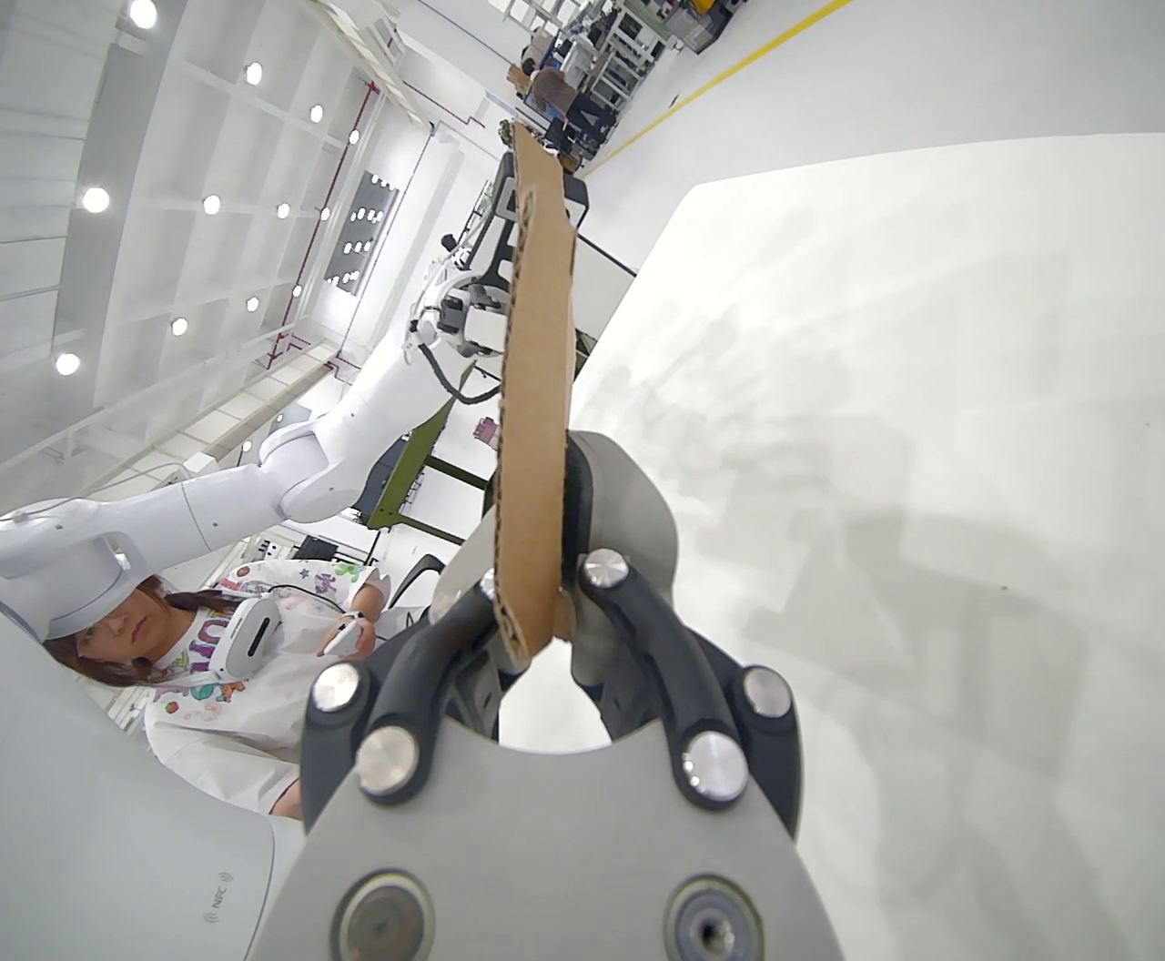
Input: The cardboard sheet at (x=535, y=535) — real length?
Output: 106 mm
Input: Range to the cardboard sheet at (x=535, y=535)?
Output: 88 mm
